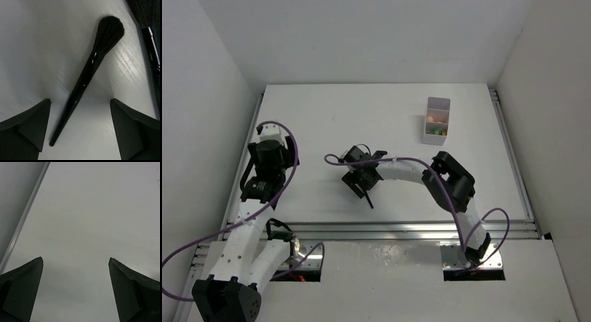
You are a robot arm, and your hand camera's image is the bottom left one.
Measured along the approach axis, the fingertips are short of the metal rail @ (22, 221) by 24.9 cm.
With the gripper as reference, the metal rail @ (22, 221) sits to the left.
